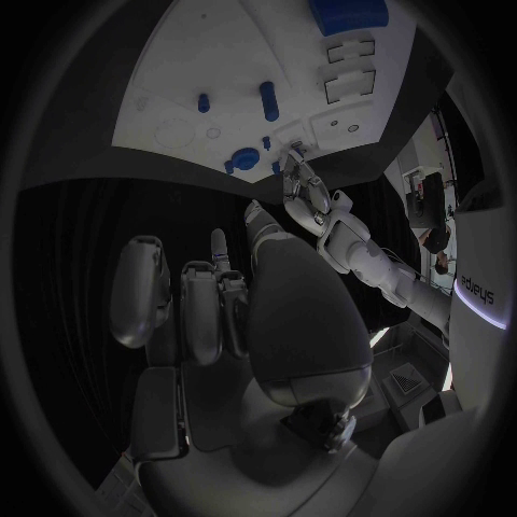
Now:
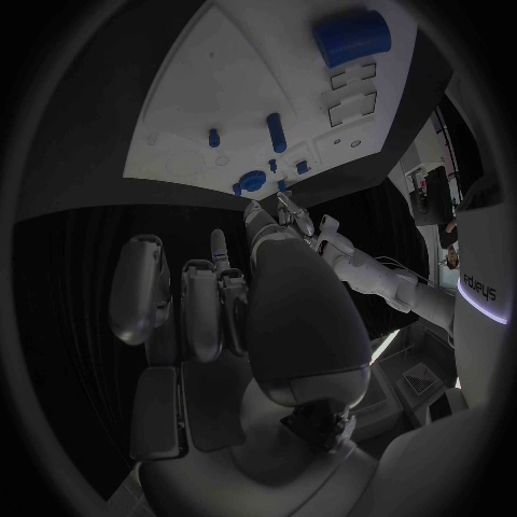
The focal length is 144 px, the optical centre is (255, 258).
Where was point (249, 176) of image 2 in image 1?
[241, 152]
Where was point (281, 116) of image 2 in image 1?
[275, 86]
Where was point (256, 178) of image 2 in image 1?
[249, 155]
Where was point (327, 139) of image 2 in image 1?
[324, 119]
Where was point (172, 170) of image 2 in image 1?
[162, 140]
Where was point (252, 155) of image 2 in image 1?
[245, 130]
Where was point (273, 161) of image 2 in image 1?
[266, 138]
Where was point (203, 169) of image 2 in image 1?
[193, 141]
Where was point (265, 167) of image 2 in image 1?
[258, 144]
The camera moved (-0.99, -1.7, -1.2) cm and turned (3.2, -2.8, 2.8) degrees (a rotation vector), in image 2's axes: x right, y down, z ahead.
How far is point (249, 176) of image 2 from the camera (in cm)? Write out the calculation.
In image 1: (241, 152)
Lens distortion: too large to triangulate
Estimated depth ~ 28.8 cm
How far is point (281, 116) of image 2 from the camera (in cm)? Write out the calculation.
In image 1: (275, 86)
Lens distortion: too large to triangulate
Estimated depth ~ 14.3 cm
